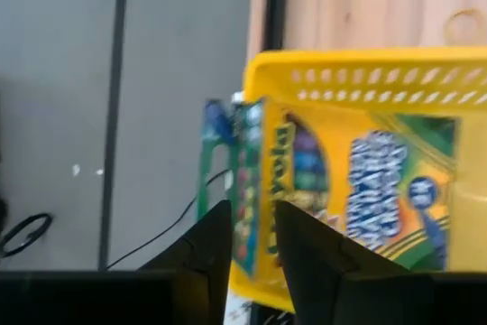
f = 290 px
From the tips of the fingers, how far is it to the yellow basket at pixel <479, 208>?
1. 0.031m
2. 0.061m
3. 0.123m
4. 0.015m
3
